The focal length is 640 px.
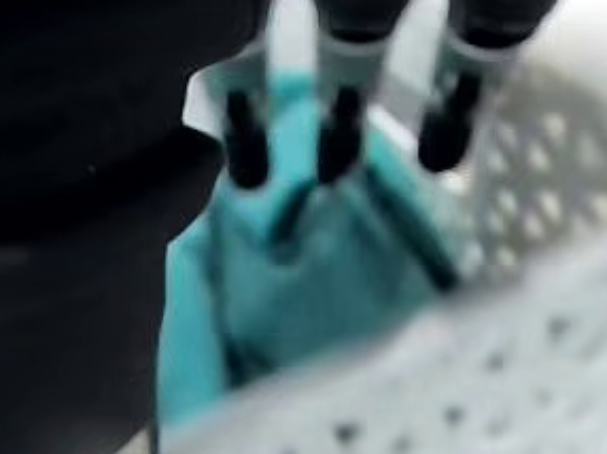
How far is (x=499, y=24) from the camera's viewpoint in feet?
0.34

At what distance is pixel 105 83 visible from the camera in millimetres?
48

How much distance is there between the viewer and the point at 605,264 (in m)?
0.10

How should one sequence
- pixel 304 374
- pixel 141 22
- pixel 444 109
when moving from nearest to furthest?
pixel 141 22 < pixel 304 374 < pixel 444 109

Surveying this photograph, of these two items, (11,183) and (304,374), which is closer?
(11,183)

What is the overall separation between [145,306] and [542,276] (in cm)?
6.1

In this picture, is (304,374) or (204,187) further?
(304,374)

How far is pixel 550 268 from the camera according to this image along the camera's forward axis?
0.10 meters

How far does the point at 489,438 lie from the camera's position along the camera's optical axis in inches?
4.36

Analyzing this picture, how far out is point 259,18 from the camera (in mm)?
86

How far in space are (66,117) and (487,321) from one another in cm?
6.8

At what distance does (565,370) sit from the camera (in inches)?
4.22

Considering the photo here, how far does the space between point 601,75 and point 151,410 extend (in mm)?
115

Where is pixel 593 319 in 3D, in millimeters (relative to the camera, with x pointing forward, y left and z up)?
(102, -48, -15)

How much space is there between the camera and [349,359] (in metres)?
0.09

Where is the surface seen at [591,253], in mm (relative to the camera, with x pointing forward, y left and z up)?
(96, -44, -4)

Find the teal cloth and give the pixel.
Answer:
(293, 264)
